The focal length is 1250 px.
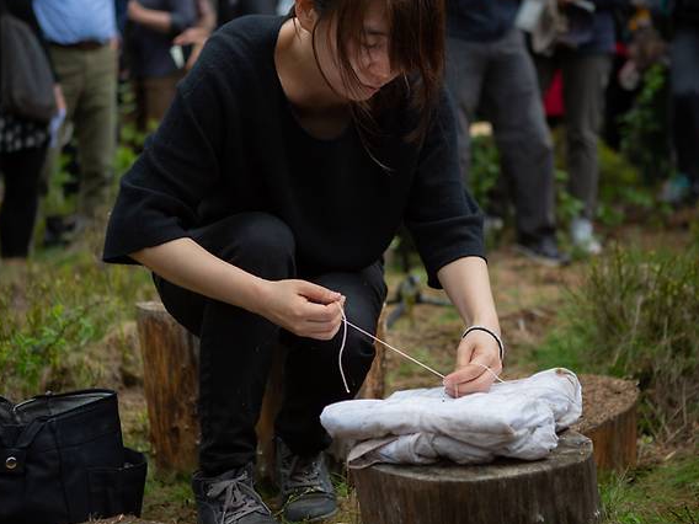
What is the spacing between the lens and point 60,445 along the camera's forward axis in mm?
2691

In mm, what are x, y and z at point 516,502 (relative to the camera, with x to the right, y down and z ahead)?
(299, 431, 2233)

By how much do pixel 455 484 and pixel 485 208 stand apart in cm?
452

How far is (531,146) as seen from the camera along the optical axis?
19.2 feet

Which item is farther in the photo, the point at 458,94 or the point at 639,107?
the point at 639,107

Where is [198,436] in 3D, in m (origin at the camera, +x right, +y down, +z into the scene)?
(-0.39, 0.46, 3.26)

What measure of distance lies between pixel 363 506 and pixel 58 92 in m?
3.62

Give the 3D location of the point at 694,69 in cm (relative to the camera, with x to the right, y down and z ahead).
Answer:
(171, -96, 617)

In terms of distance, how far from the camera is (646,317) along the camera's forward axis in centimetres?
373

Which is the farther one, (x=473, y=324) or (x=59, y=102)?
(x=59, y=102)

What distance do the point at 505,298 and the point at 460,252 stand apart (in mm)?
2415

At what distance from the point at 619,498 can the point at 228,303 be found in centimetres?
100

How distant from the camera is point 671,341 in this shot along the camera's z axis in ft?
12.0

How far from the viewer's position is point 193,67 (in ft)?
8.83

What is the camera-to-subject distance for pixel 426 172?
2831 millimetres

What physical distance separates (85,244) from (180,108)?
10.3ft

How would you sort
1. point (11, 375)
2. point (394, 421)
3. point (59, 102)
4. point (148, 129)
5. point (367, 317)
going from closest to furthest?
1. point (394, 421)
2. point (367, 317)
3. point (11, 375)
4. point (59, 102)
5. point (148, 129)

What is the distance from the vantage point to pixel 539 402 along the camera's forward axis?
2.36 meters

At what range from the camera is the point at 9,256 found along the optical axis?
17.9ft

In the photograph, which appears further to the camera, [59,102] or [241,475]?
[59,102]

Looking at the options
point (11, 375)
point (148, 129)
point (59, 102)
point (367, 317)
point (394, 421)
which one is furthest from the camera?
point (148, 129)

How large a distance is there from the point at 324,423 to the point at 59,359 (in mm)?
1535

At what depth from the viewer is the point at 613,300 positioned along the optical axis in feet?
12.5
